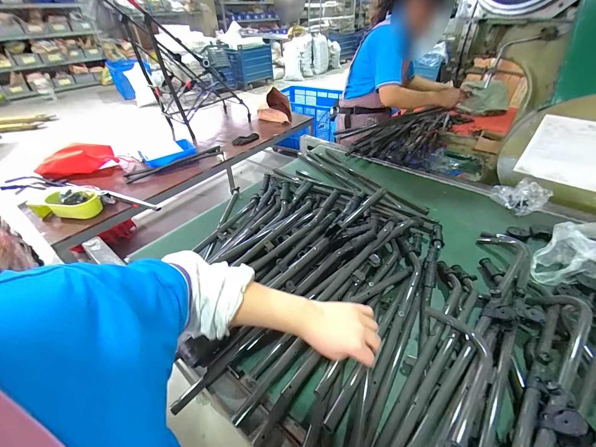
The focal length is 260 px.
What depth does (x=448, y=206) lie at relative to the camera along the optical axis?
0.966 metres

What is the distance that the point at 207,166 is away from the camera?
5.506 feet

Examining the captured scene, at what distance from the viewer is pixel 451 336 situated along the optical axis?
0.527 meters

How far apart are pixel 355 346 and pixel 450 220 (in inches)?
28.26

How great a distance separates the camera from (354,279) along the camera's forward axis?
0.615m

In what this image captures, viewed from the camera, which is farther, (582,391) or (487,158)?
(487,158)

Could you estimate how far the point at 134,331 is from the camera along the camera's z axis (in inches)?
8.97

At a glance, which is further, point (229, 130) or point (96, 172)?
point (229, 130)

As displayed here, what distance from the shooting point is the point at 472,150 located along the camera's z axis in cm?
128.3

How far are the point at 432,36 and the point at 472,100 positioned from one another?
1.596ft

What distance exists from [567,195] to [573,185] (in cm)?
4.0

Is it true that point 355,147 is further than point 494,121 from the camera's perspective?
No

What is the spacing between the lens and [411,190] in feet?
3.485

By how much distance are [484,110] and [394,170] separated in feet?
3.745

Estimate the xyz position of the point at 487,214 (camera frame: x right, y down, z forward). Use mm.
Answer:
(657, -31, 909)

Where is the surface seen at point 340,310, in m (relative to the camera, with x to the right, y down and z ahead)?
(0.063, 0.130, 0.390)

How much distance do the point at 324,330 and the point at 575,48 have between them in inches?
42.83

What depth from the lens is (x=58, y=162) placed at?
1.533 meters

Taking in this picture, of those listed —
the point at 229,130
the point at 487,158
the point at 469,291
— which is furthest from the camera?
the point at 229,130

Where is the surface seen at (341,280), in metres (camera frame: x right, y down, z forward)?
(0.103, 0.134, 0.616)

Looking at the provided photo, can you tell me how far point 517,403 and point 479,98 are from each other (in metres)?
1.884

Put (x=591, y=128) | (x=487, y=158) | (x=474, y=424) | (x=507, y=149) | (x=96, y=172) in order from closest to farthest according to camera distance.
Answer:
(x=474, y=424) → (x=591, y=128) → (x=507, y=149) → (x=487, y=158) → (x=96, y=172)

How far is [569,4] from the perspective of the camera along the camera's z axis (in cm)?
82.1
